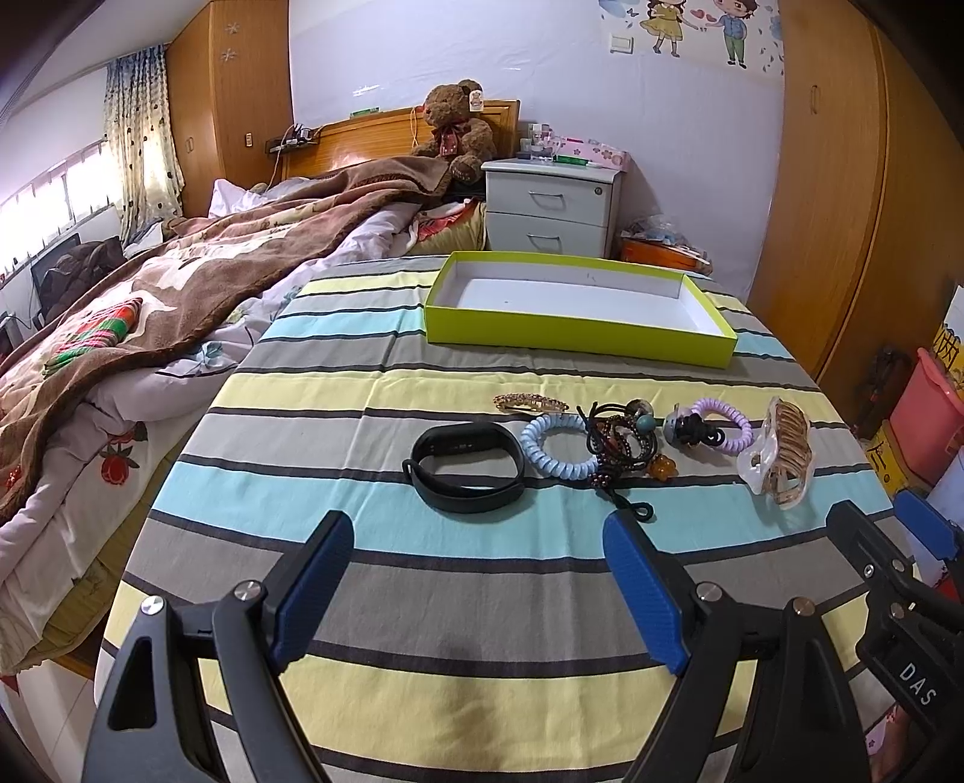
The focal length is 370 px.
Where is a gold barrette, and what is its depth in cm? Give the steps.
Location: (531, 402)
Edges: (493, 401), (566, 403)
Apparent size = sqrt((566 - 493)^2 + (403 - 401)^2) = 73 px
Real size: about 4.9 cm
Depth = focal length * real size / apparent size = 370 * 4.9 / 73 = 24.8 cm
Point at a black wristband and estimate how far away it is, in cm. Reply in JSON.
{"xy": [464, 467], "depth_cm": 21.1}
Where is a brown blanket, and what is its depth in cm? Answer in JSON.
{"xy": [180, 289], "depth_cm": 62.6}
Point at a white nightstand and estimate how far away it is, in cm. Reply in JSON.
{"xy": [552, 201], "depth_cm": 94.8}
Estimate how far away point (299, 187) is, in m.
1.347
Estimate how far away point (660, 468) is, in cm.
20.1
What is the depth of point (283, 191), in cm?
135.7
